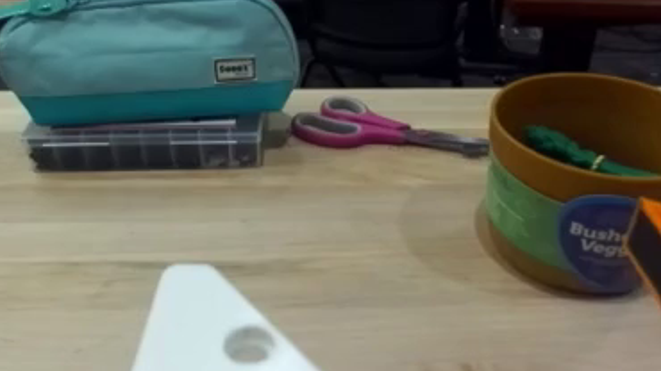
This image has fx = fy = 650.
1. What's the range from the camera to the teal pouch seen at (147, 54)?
52.2 cm.
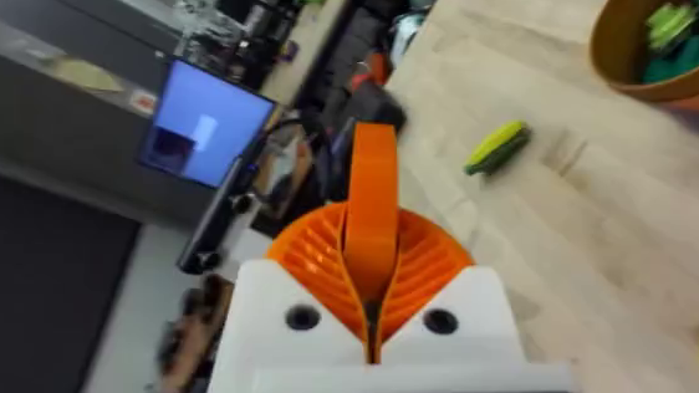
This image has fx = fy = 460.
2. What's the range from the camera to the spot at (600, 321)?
38.8 cm.
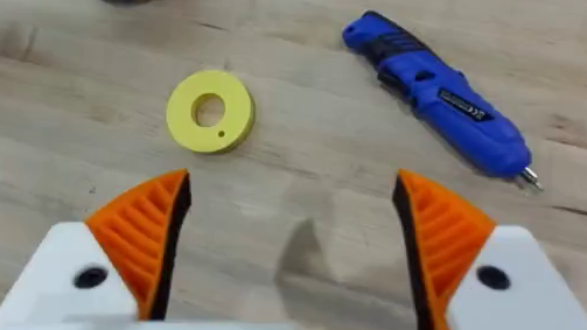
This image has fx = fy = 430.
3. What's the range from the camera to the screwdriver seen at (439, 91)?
38.5 cm.
